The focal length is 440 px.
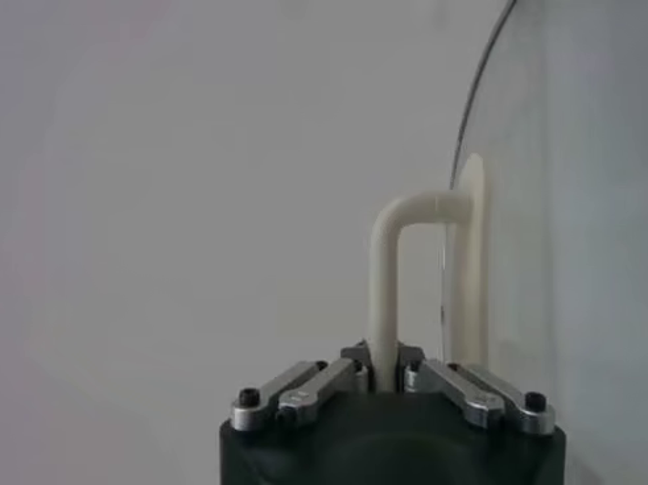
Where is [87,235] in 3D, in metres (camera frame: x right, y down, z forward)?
(-0.309, -0.010, 0.598)

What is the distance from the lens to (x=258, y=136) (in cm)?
57.2

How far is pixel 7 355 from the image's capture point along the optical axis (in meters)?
0.612

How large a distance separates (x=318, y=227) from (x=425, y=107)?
0.207 metres

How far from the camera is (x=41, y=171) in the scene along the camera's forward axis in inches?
23.64

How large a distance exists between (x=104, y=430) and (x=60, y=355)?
0.117 metres

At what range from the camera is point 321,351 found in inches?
22.42

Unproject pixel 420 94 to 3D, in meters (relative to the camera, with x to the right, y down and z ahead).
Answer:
(0.125, -0.191, 0.549)

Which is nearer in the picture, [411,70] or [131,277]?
[411,70]

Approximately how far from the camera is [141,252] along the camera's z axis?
0.592 metres

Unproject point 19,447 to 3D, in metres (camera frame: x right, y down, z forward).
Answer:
(-0.407, 0.275, 0.616)

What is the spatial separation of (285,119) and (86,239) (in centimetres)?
30.6

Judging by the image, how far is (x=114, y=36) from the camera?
23.11 inches

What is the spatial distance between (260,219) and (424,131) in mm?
240

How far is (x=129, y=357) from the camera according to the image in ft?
1.964

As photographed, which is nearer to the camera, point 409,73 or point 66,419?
point 409,73

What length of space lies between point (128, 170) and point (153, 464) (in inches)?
15.48

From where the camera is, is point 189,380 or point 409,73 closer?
point 409,73

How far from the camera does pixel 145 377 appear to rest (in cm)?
59.7

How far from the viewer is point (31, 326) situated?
609mm

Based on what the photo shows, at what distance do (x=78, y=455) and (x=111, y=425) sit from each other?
62 mm
